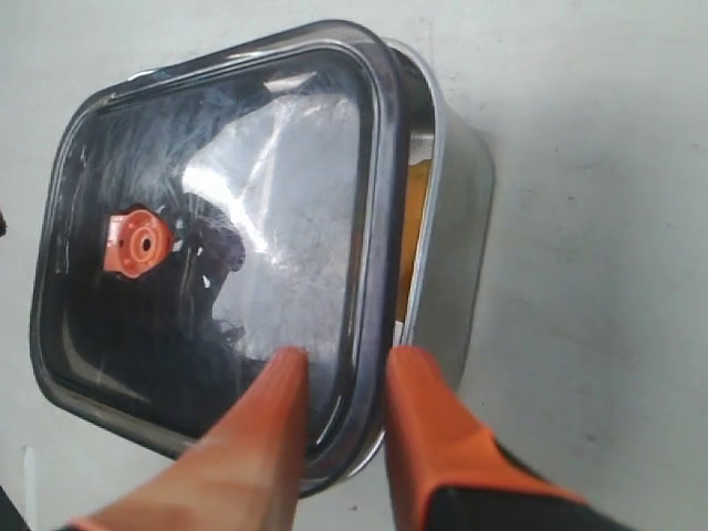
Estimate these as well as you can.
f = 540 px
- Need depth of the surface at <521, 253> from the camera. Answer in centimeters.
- around 21.3 cm
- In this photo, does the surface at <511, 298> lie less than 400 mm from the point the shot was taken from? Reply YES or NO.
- YES
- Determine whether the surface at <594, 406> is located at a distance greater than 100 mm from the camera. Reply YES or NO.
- YES
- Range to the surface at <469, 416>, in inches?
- around 3.5 in
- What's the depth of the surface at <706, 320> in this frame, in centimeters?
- around 17.0 cm
